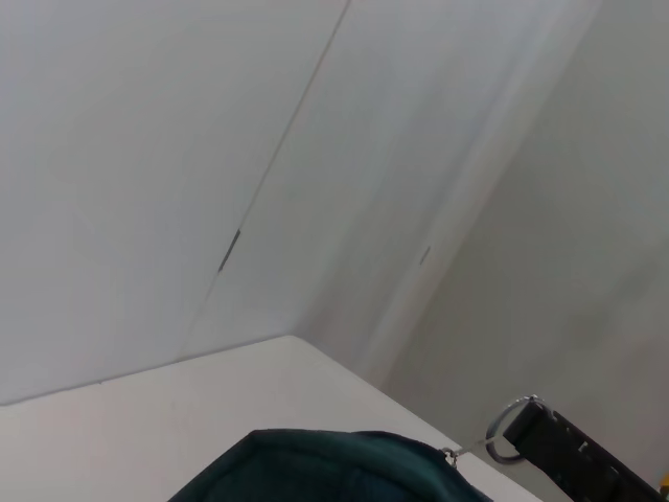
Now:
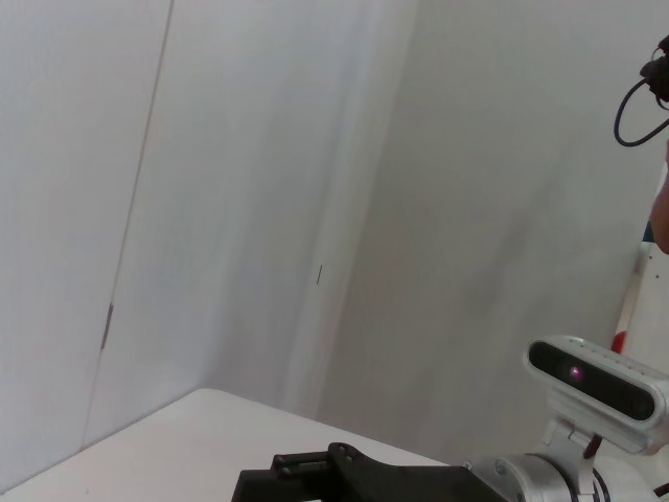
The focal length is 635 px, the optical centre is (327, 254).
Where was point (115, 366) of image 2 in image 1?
[225, 291]
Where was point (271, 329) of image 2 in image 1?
[366, 297]
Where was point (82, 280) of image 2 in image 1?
[221, 198]
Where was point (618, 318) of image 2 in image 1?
out of view
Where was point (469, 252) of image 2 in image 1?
[584, 274]
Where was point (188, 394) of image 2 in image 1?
[278, 338]
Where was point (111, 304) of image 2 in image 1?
[238, 230]
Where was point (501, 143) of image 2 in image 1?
[651, 168]
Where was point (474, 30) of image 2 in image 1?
[654, 42]
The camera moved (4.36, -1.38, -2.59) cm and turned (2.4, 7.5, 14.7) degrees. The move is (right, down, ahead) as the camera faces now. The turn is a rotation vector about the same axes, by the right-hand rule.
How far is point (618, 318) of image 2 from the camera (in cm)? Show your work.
In image 1: out of view, so can't triangulate
Depth ~ 148.2 cm
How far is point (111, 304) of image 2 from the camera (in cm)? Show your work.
In image 1: (238, 230)
Lens distortion: small
Without the rotation = (238, 230) rotated by (-2.4, -7.5, -14.7) degrees = (152, 291)
Shift in x = 152 - 111 = 41 px
Pixels from centre = 152 - 327 = -175 px
Depth = (focal length * move right - pixels from centre * move ahead) / shift = (635 * 4.36 - (-175) * (-2.59)) / 41 = (2768.6 - 453.25) / 41 = 2315.35 / 41 = 56.5 cm
